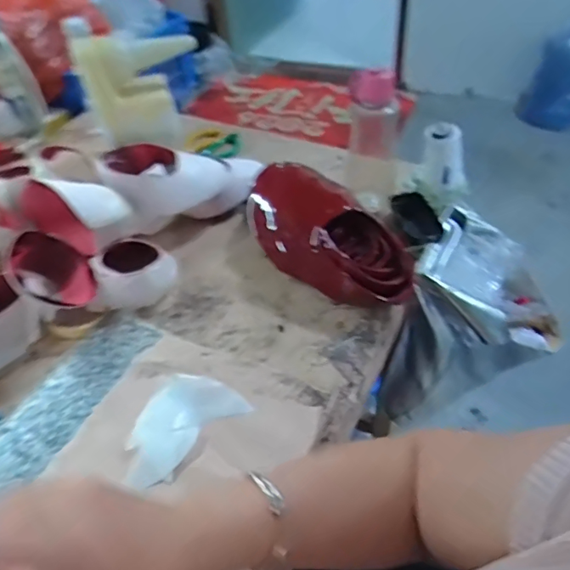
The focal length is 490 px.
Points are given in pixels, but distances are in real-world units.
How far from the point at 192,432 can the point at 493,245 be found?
539 millimetres

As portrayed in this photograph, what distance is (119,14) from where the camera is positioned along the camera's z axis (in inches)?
44.66

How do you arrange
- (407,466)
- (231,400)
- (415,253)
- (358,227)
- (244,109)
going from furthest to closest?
(244,109), (415,253), (358,227), (231,400), (407,466)

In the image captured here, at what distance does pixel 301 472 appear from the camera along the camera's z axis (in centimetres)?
37.0

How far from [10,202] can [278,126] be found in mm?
1883

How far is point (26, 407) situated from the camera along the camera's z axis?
513 mm

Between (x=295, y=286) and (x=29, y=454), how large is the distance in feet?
1.119

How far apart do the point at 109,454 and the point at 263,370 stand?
171 millimetres

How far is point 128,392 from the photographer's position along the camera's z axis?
0.506 meters

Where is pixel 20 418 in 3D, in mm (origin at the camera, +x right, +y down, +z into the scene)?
(-269, 136, 503)

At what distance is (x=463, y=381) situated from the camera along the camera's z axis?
75.6cm

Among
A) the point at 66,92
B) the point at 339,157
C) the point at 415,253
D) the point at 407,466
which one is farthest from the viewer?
the point at 66,92

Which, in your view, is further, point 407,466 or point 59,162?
point 59,162

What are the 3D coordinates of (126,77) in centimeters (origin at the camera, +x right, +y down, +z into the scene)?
(-24.6, -32.1, 75.4)

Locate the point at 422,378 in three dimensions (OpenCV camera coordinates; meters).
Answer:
(0.209, 0.142, 0.737)

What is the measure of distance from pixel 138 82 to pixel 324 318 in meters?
0.487

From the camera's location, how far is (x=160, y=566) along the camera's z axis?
0.899ft

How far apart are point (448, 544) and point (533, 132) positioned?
221.7 centimetres

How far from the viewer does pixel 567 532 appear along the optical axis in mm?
233

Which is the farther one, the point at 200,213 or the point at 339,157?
the point at 339,157

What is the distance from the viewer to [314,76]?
101.08 inches

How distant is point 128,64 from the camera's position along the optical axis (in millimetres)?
752

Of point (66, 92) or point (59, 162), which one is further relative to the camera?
point (66, 92)
